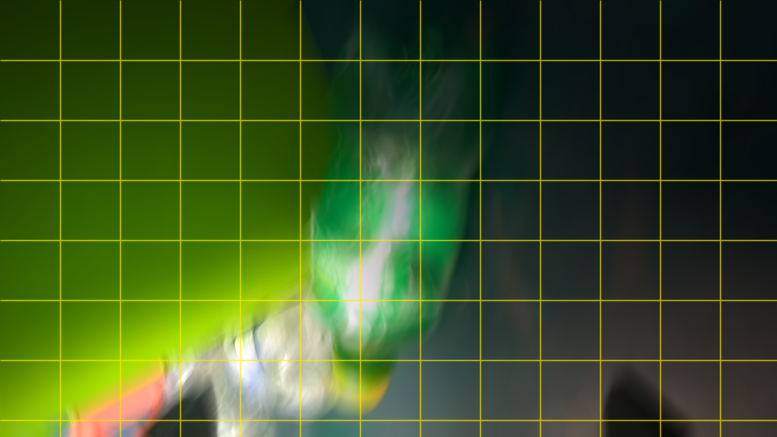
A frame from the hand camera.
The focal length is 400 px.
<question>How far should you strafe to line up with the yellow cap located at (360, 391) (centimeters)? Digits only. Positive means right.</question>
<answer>-1.4</answer>
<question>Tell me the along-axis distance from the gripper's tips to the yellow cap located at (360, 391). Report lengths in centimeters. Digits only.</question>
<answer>6.3</answer>
